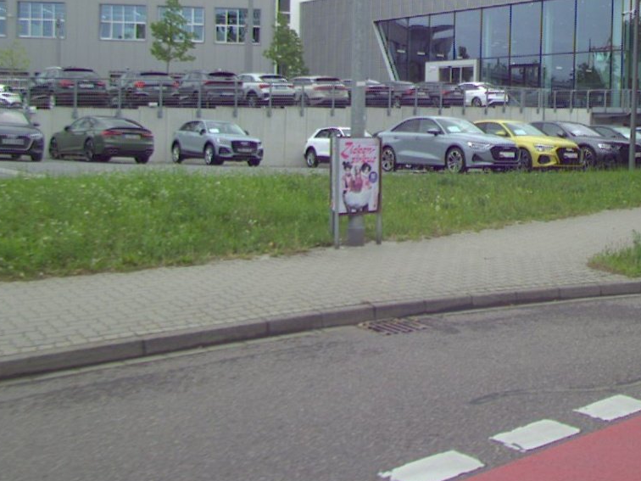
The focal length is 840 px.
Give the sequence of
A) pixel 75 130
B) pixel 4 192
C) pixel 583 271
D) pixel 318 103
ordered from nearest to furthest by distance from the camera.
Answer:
pixel 583 271
pixel 4 192
pixel 75 130
pixel 318 103

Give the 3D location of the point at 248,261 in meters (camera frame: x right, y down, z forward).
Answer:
(-0.73, 0.20, 9.01)

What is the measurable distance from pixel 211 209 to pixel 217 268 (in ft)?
6.74

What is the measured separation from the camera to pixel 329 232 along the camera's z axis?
34.4ft

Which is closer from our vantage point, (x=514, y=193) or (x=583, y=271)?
(x=583, y=271)

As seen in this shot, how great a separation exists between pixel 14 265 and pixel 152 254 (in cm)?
134

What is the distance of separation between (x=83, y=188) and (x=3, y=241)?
206cm

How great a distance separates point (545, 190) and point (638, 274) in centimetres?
701

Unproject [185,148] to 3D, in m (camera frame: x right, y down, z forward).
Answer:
(-4.54, -3.04, 29.20)

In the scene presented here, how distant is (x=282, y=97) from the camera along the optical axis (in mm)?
34193

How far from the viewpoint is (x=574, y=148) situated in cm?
2098

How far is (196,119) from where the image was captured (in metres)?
29.2

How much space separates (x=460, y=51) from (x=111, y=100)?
4425 centimetres

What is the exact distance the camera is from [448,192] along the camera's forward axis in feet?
43.8

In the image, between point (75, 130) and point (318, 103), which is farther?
point (318, 103)

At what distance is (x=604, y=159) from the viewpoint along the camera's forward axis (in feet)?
71.7

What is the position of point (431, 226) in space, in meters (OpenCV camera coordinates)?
(1.49, -0.17, 11.08)

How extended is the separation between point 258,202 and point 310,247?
176cm

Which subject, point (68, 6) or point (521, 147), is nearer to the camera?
point (521, 147)

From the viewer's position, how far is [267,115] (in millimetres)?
33365

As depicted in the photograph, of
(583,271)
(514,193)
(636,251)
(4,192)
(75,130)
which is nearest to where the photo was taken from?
(583,271)

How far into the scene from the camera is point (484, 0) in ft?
179

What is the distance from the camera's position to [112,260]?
8.57 metres
